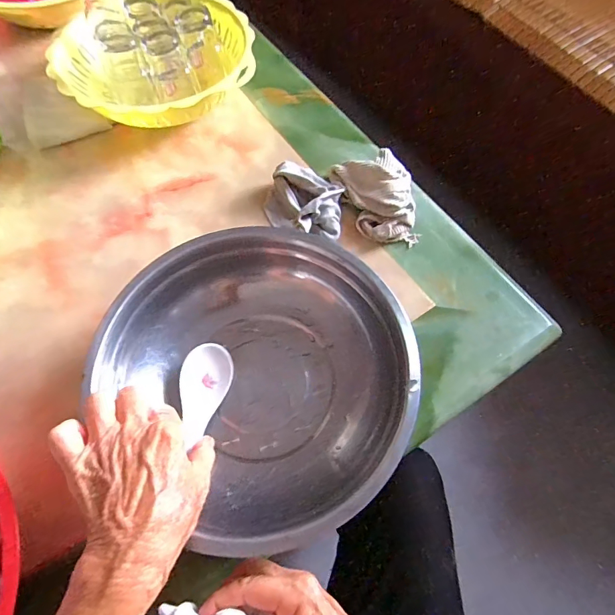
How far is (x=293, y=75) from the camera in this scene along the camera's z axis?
0.583 m

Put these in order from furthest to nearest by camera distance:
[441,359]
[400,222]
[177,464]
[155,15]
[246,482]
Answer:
[155,15], [400,222], [441,359], [246,482], [177,464]

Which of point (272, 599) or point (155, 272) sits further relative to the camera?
point (155, 272)

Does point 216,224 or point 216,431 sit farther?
point 216,224

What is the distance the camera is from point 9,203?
49.0cm

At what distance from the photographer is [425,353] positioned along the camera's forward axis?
0.410 meters

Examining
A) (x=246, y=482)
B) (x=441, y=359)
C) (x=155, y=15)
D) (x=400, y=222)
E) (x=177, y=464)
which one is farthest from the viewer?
(x=155, y=15)

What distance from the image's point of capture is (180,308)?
39.3cm

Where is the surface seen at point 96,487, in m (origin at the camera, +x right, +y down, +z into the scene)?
(-0.131, 0.112, 0.255)

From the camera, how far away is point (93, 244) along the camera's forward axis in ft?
1.512

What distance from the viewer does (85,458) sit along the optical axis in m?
0.263

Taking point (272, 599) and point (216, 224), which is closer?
point (272, 599)

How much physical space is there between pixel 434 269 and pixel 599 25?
0.634m

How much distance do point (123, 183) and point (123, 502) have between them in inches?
15.25

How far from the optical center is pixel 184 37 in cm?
49.5

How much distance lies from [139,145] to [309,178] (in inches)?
9.17

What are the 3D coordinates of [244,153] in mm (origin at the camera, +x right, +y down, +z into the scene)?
(-81, -198, 526)

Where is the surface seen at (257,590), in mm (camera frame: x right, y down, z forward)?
(-33, 187, 271)

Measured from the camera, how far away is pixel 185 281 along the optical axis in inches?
15.34

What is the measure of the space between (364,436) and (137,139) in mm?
465

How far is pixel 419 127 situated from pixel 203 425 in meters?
0.894

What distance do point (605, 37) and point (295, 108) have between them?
569 millimetres

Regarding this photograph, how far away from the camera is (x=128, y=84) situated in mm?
532
